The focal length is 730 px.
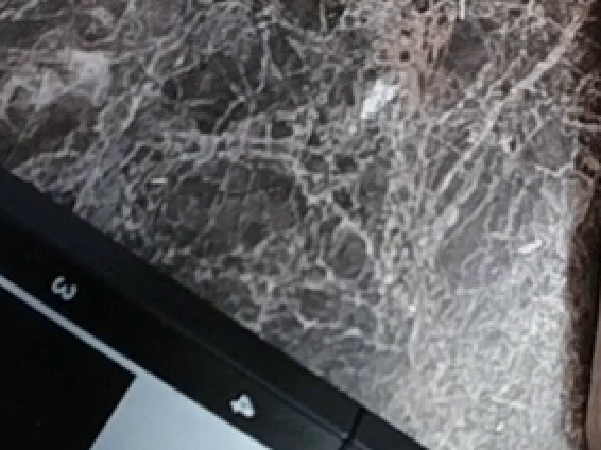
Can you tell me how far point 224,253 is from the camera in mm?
123

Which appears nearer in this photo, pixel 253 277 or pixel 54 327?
pixel 54 327

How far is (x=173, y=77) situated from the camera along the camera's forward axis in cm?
12.4

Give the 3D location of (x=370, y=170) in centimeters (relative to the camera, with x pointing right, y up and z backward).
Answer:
(1.3, 1.0, -13.1)

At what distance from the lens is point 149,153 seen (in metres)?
0.122

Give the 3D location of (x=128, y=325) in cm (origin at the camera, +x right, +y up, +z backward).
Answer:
(-2.5, -1.4, -10.3)

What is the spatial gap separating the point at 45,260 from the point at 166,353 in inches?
0.88

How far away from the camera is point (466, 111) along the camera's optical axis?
5.36 inches

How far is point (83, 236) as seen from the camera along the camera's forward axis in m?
0.104

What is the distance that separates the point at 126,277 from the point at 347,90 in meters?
0.054

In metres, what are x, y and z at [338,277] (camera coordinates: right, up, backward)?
(0.007, -0.009, -0.127)

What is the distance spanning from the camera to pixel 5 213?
3.96 inches

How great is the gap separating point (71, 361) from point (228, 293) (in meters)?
0.032

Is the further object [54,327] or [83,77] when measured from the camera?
[83,77]

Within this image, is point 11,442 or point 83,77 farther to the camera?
point 83,77

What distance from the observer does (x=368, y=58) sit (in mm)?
133

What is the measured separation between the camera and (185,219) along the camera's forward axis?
122mm

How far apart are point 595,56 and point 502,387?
72 millimetres

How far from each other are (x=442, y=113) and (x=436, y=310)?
0.121 feet

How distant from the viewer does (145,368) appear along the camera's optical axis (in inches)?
4.05

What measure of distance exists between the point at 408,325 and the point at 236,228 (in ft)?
0.116
